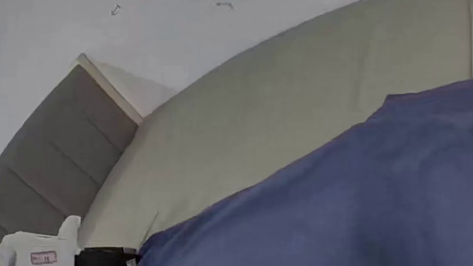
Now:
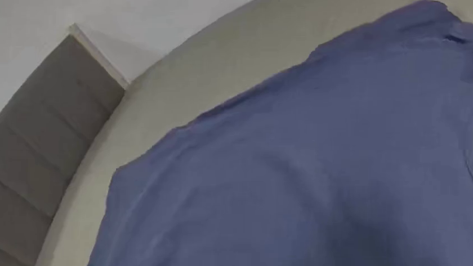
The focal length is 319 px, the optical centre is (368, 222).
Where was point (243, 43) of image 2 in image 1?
[260, 97]
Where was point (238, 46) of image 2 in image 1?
[255, 100]
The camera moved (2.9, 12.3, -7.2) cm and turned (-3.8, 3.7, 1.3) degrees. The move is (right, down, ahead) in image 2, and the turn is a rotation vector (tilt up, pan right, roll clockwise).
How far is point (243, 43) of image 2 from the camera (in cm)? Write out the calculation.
Match in image 1: (260, 97)
Lens distortion: too large to triangulate
Estimated depth ≈ 58.8 cm
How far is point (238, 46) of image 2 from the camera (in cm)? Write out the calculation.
Match in image 1: (255, 100)
Lens distortion: too large to triangulate
Estimated depth ≈ 59.3 cm
